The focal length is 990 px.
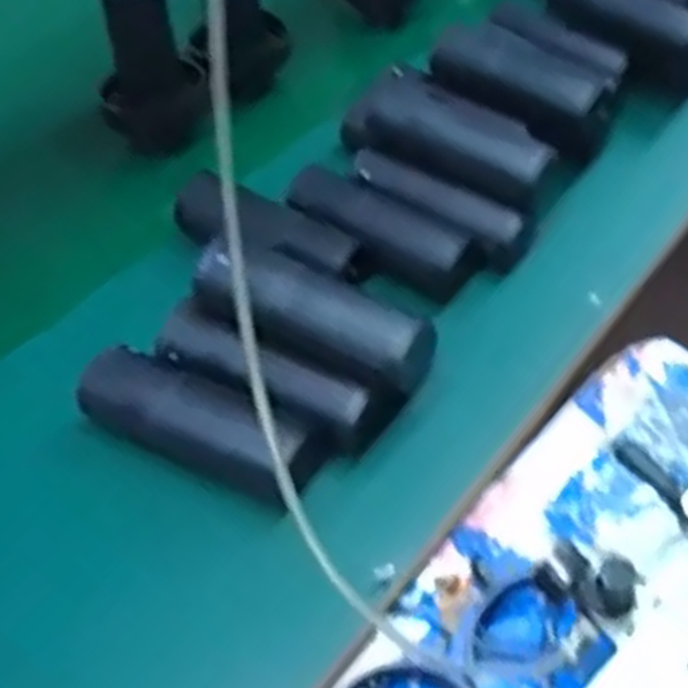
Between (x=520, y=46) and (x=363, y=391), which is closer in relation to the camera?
(x=363, y=391)

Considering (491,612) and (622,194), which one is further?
(622,194)

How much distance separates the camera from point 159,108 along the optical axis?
0.920m

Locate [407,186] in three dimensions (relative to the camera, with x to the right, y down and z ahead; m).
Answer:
(0.057, -0.140, 0.871)

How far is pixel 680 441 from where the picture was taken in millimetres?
730

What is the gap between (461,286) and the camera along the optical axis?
2.732 ft

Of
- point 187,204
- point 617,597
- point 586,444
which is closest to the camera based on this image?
point 617,597

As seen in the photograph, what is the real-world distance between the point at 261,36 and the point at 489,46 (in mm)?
230

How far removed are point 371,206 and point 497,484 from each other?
0.253m

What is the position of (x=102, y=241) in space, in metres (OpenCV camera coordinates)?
(-0.202, -0.089, 0.866)

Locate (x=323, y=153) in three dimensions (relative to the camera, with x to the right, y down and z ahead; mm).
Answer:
(-20, -182, 944)

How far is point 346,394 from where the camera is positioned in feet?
2.241

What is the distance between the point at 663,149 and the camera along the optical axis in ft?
3.059

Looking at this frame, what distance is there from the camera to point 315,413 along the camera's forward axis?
2.224 ft

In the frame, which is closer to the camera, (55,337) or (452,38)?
(55,337)

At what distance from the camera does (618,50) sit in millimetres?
956

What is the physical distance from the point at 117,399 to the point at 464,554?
25.6cm

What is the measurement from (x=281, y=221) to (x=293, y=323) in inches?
6.01

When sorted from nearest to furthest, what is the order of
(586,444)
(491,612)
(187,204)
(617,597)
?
(617,597) < (491,612) < (586,444) < (187,204)

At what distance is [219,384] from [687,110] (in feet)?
1.912

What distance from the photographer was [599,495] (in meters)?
0.709

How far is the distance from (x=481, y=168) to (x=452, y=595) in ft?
1.235

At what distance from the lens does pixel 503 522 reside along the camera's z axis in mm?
699
